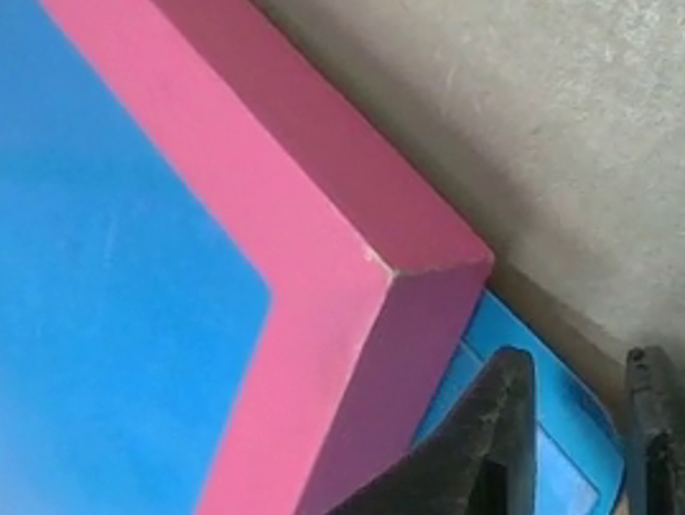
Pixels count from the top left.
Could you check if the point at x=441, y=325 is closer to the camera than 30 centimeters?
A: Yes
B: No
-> A: Yes
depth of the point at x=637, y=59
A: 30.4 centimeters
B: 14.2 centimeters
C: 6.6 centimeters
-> B: 14.2 centimeters
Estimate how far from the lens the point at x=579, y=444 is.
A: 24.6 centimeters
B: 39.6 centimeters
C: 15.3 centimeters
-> C: 15.3 centimeters
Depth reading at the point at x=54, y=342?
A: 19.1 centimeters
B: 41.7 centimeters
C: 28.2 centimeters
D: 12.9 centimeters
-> C: 28.2 centimeters
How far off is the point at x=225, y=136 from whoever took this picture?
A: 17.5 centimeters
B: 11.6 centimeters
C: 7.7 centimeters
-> A: 17.5 centimeters
